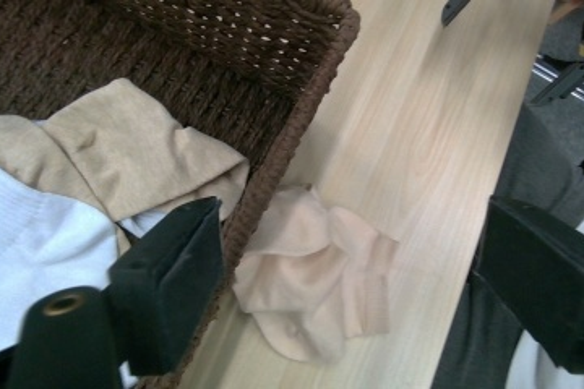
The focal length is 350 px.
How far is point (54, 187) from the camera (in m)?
0.205
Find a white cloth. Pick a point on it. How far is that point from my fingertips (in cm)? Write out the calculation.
Where the fingertips would meet: pixel (348, 218), depth ≈ 11.4 cm
White cloth: pixel (309, 287), depth ≈ 22.2 cm
Forward = object depth − fingertip depth = 22.2 − 11.4 = 10.8 cm
Right of the fingertips ≈ -1.5 cm
Down from the fingertips ≈ 5.1 cm
Straight-line distance = √(forward² + right² + down²) = √(10.8² + (-1.5)² + 5.1²) = 12.0 cm
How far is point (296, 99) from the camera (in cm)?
26.2
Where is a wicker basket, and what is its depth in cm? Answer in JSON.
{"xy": [236, 60], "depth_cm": 24.6}
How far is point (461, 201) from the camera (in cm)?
30.0
